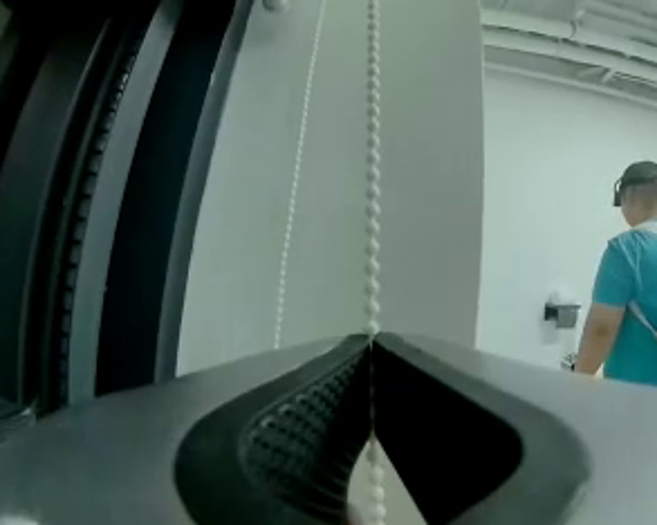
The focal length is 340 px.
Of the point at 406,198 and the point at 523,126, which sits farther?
the point at 523,126

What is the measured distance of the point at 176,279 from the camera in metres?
0.25

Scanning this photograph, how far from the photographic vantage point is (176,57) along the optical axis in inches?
9.07

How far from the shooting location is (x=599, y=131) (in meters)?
1.76

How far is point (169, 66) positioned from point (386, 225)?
217mm

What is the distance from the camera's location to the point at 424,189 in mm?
257

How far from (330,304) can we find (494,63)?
2232 mm

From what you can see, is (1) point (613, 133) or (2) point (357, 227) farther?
(1) point (613, 133)

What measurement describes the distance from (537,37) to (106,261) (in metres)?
2.15

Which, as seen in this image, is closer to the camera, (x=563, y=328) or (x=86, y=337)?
(x=86, y=337)

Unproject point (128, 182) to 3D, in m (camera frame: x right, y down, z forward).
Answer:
(-0.149, -0.052, 0.232)

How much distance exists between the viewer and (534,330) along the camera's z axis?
1.85 m

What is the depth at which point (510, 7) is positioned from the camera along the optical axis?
5.098 feet

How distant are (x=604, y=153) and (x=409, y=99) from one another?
2.40m

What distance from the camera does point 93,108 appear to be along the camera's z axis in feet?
0.63

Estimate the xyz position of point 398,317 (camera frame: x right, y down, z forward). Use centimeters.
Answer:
(5.2, 4.3, 25.8)

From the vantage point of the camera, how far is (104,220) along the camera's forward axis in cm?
20.8
